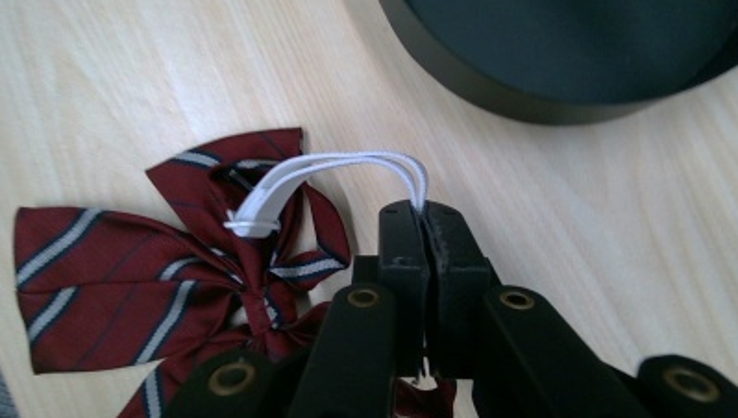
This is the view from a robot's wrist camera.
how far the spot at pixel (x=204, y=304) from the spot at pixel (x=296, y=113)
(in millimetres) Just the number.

81

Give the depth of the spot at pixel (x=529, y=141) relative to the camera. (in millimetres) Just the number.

156

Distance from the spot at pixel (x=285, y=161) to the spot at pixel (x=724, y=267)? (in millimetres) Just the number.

173

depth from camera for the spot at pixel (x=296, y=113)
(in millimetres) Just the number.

159

